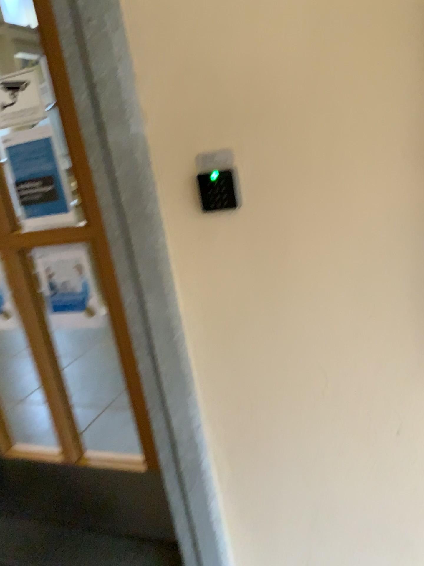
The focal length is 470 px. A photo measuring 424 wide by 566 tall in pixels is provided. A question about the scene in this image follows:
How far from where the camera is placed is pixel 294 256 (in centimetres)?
102

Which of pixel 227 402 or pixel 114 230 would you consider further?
pixel 227 402

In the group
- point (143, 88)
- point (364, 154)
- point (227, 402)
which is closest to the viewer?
point (364, 154)

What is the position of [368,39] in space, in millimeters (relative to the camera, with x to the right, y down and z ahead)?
(284, -426, 849)

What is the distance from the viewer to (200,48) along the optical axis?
0.95 m

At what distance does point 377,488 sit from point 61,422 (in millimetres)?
1133

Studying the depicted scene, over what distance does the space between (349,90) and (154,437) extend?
0.94 meters

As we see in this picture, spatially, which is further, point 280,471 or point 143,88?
point 280,471

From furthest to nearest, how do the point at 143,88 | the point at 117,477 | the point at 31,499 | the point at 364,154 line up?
1. the point at 31,499
2. the point at 117,477
3. the point at 143,88
4. the point at 364,154

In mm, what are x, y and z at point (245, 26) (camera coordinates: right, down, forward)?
(66, -482, 911)

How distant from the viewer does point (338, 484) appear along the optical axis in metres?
1.14

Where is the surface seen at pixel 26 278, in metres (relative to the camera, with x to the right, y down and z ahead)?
(-0.65, 0.01, 1.66)

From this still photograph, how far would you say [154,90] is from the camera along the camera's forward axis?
1.01m

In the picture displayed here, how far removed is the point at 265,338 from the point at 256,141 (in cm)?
44

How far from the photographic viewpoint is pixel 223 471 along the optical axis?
1236mm

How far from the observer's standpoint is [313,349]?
3.48 ft

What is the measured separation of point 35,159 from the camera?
1477 millimetres

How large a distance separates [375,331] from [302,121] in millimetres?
459

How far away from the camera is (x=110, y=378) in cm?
320

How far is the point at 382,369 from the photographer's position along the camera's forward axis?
1.02 m

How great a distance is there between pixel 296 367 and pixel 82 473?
1.13 m

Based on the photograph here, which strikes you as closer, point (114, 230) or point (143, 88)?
point (143, 88)

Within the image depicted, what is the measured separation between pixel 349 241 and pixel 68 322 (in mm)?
1049
